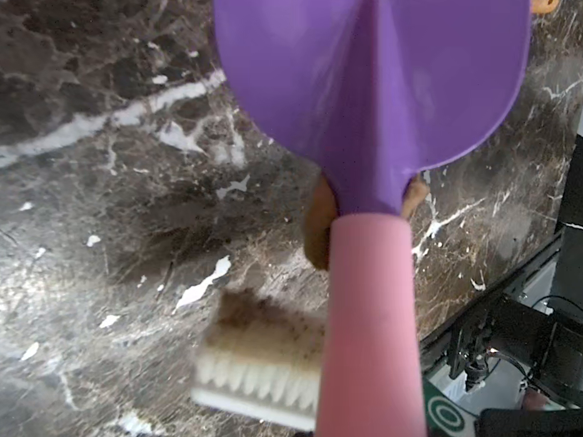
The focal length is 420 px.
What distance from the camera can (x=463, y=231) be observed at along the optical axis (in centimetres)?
39.8

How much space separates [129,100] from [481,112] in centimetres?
12.8

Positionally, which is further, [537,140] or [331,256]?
[537,140]

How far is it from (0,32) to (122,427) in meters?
0.153

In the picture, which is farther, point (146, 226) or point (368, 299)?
point (146, 226)

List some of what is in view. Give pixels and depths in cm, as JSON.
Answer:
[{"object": "brush", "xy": [258, 357], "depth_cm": 14.5}]

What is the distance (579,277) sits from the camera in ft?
2.282

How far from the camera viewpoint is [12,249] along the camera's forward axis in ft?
0.513

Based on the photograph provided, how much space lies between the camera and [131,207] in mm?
178

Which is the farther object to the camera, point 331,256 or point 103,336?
point 103,336

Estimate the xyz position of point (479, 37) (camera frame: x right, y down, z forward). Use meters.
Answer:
(0.042, -0.038, 0.088)

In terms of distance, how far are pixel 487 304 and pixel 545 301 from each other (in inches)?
13.14

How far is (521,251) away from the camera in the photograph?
0.553 m

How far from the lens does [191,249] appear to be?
7.90 inches

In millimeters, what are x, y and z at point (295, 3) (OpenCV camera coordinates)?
(2, -43, 91)

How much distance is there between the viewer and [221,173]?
0.199m

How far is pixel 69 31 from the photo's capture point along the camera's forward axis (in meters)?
0.148

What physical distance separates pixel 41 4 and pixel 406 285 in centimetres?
13.7
